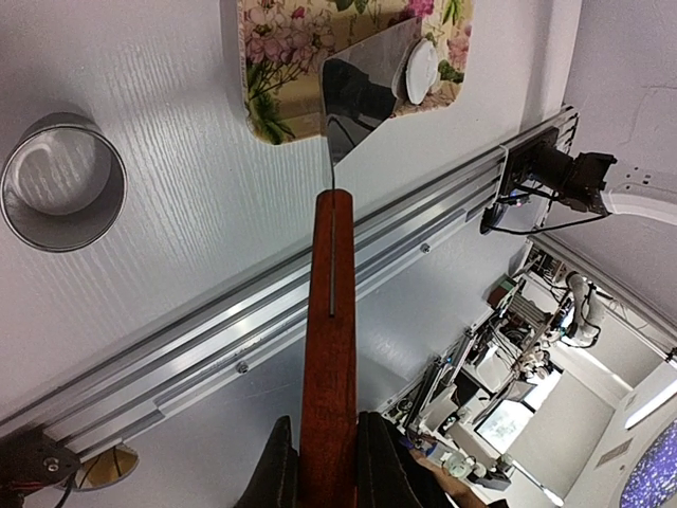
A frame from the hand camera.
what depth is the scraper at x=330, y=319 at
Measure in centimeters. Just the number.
10.2

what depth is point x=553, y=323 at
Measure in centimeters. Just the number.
249.3

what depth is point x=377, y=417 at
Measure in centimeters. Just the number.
8.4

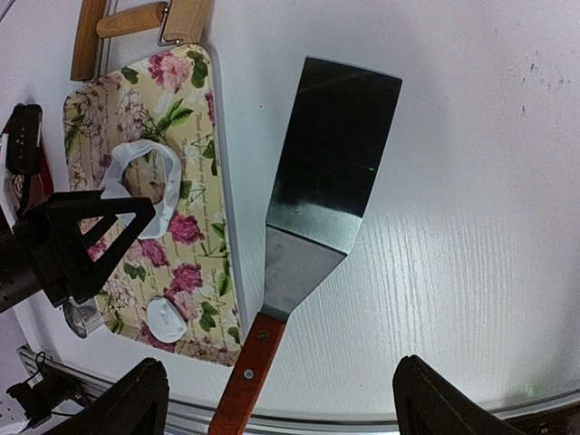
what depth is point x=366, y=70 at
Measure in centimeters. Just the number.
19.3

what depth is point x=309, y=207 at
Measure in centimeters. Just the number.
23.1

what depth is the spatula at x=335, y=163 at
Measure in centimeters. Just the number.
21.7

